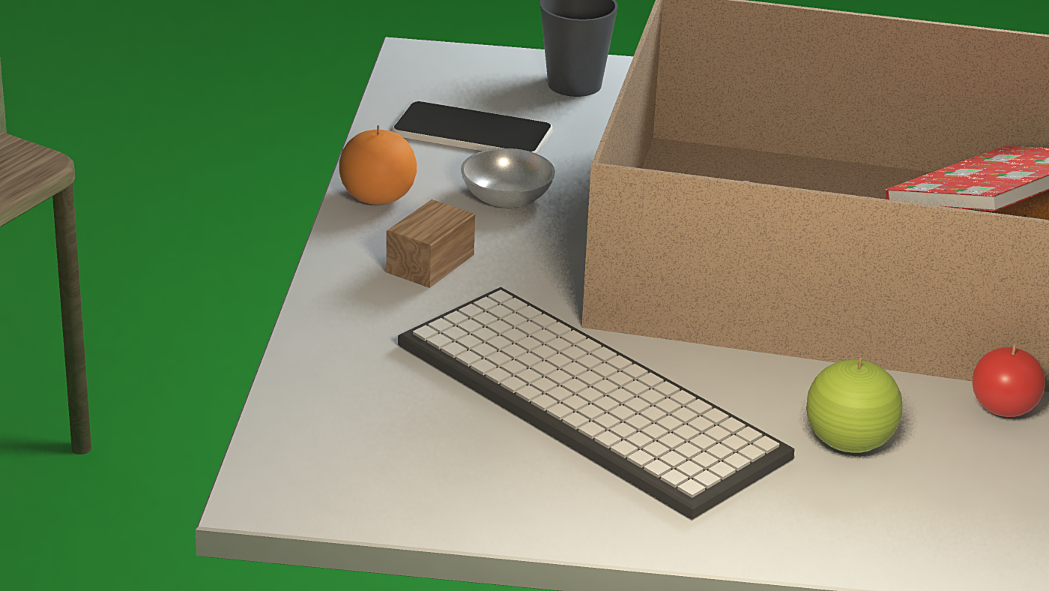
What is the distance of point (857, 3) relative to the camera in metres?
4.83

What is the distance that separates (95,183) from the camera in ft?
13.28

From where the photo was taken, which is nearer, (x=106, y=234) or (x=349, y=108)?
(x=106, y=234)

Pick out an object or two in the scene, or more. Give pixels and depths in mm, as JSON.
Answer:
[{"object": "book", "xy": [981, 181], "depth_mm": 2228}, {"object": "phone", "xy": [470, 128], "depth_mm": 2501}]

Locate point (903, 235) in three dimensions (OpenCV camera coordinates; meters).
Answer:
(0.332, -0.052, 2.064)

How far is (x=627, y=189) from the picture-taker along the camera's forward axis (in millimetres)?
2096

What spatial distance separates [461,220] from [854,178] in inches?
17.76

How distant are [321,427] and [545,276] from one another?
33.1cm

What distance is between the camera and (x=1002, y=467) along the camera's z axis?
2008mm

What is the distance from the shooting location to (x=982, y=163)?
2306 millimetres

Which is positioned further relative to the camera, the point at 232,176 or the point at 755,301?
the point at 232,176

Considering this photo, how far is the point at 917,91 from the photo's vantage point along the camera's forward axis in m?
2.42

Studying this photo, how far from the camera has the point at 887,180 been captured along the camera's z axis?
244.5 centimetres

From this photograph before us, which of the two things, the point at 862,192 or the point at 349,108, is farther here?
the point at 349,108

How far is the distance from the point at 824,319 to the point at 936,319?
0.328 ft

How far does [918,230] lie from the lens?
6.754ft

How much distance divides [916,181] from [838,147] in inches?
8.36

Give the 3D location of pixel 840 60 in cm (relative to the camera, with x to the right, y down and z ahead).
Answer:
(32.5, -24.2, 242.2)
